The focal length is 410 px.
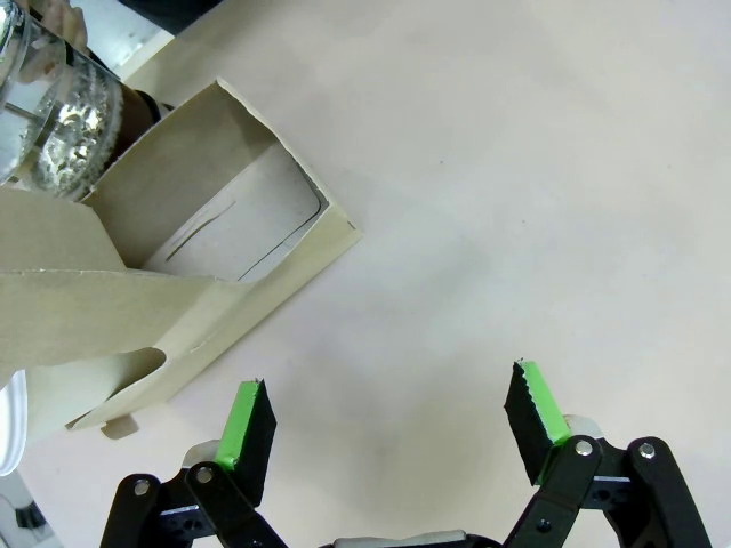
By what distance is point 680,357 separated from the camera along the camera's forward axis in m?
0.209

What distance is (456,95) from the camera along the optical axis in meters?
0.240

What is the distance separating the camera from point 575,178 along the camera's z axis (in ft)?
0.742

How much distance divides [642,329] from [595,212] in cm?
7.8

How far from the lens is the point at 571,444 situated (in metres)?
0.088

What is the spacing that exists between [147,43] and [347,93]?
1650 mm

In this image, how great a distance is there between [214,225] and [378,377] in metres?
0.143

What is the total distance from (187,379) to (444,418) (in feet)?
0.537

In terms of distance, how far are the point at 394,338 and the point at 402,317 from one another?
1.3 cm

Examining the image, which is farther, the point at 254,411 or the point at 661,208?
the point at 661,208

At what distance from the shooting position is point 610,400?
215 millimetres

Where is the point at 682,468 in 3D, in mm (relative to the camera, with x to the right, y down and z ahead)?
(218, 130, 203)

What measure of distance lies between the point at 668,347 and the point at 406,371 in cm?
17.1

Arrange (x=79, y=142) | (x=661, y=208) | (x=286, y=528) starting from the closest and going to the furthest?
(x=79, y=142), (x=661, y=208), (x=286, y=528)

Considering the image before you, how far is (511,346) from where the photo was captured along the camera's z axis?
22.7cm

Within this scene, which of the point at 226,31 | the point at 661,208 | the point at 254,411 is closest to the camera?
the point at 254,411

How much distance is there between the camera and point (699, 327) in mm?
207

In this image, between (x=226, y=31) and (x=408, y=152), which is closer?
(x=408, y=152)

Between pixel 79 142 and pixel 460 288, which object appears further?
pixel 460 288

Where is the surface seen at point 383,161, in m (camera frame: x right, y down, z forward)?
(0.011, -0.072, 0.245)

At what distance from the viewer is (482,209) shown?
0.234 m

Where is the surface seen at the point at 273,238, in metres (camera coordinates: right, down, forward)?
(-0.057, -0.026, 0.251)

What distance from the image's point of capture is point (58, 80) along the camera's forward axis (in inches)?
5.48
